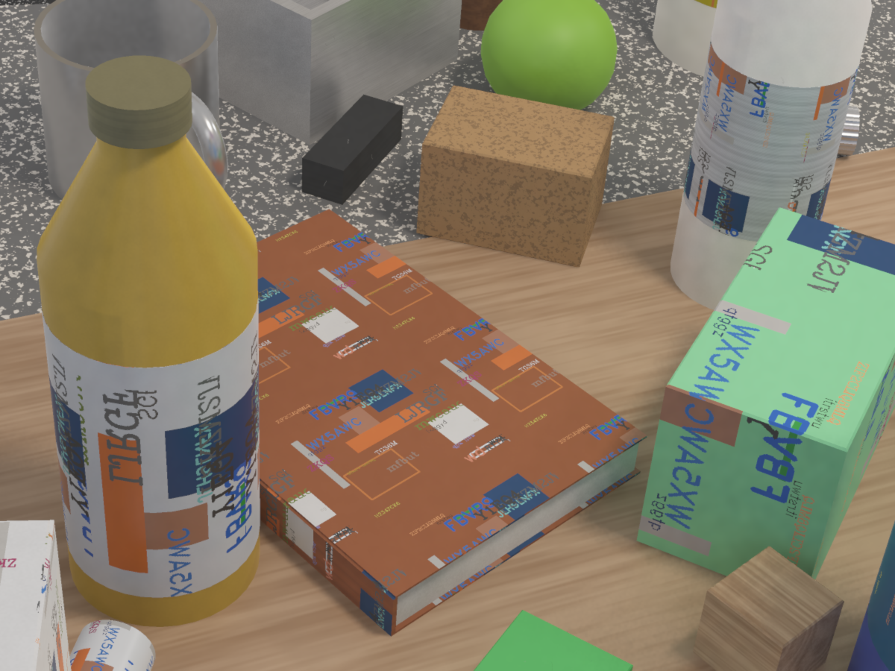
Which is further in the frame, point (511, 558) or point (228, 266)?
point (511, 558)

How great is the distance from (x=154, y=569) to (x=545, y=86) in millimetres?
353

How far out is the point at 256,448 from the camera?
0.583 meters

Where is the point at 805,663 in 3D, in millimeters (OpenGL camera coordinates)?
(121, -111, -589)

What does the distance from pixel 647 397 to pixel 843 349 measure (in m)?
0.111

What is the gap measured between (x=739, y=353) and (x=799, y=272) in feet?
0.187

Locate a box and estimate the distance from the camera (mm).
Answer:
[777,402], 591 mm

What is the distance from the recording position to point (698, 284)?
75.3cm

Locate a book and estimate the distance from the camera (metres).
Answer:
(410, 426), 0.655 metres

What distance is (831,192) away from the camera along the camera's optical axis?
831mm

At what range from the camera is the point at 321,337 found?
2.272 feet

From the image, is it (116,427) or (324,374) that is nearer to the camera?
(116,427)

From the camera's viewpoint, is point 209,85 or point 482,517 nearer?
point 482,517

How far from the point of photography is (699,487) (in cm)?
61.4

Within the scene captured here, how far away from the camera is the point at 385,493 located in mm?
627

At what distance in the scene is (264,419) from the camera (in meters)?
0.653

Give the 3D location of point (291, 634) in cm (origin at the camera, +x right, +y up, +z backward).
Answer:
(-5.4, -10.3, -59.9)

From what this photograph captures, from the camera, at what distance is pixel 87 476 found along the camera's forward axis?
0.560 meters

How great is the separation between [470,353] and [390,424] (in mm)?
53
